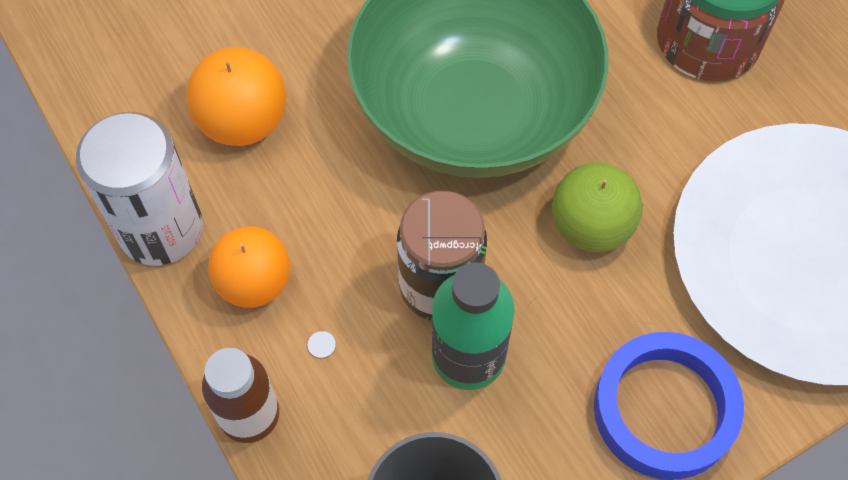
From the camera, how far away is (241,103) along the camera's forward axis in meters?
0.85

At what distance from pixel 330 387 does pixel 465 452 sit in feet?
0.50

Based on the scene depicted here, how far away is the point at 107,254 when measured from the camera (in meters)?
1.89

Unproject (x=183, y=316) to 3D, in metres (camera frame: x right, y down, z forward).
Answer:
(-0.180, 0.057, 0.839)

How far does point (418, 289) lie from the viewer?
2.586 ft

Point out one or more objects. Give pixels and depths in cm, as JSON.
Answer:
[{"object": "bottle", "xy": [471, 327], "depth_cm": 72.3}]

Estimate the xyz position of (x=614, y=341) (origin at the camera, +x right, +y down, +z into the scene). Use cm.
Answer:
(14.1, 7.5, 83.1)

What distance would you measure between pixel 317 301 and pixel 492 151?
0.18m

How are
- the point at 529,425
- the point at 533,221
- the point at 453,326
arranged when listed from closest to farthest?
the point at 453,326
the point at 529,425
the point at 533,221

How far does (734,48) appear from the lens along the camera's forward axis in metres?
0.88

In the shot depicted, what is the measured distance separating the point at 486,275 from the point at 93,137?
28.5cm

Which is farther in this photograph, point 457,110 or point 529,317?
point 457,110

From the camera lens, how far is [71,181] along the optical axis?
1949mm

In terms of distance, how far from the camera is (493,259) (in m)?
0.86

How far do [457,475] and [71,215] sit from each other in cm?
135.3

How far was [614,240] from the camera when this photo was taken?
82.4cm

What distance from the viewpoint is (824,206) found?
87.5 centimetres

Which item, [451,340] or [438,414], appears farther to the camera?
[438,414]
